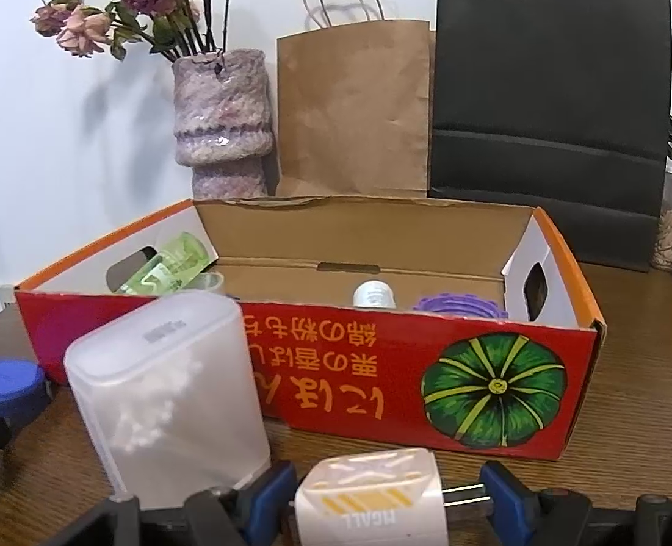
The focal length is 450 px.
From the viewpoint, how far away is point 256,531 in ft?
0.284

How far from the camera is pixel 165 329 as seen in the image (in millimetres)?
143

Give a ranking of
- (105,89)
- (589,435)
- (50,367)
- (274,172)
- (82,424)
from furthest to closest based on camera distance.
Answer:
(105,89) > (274,172) > (50,367) > (82,424) > (589,435)

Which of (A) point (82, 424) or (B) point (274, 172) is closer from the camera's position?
(A) point (82, 424)

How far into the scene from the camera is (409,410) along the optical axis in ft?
0.603

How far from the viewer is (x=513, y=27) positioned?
39.7 centimetres

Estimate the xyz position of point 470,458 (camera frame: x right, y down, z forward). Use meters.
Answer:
(0.060, 0.082, 0.183)

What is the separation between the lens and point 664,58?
0.337 metres

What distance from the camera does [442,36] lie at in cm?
42.5

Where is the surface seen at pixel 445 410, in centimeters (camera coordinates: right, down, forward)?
(4.5, 5.7, 17.9)

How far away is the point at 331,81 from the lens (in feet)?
1.742

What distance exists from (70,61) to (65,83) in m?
0.047

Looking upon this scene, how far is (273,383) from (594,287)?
1.043 feet

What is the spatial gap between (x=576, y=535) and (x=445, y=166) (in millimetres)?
440

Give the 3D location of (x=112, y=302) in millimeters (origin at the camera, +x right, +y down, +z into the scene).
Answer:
(-112, 10, 208)

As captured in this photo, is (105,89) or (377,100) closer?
(377,100)

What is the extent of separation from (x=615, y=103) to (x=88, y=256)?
0.493m

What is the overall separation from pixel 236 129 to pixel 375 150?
0.569 feet

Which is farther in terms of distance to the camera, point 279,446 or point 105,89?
point 105,89

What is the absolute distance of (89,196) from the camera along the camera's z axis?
80.7cm

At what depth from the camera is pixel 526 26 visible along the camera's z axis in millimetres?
392

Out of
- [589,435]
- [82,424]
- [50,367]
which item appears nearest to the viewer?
[589,435]

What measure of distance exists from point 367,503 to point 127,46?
2.718 ft
